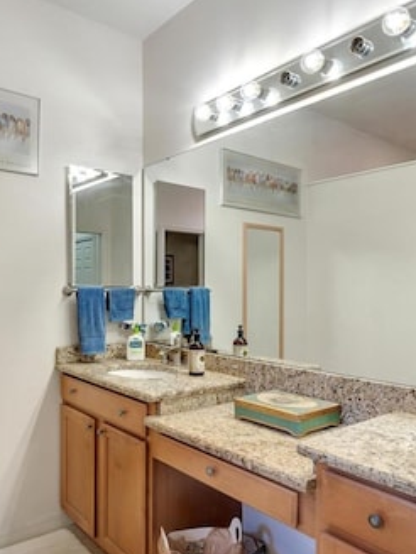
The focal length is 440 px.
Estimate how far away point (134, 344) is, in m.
2.637
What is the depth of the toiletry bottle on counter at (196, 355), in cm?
219.1
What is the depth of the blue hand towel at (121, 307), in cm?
268.6
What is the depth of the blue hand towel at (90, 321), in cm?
253.7
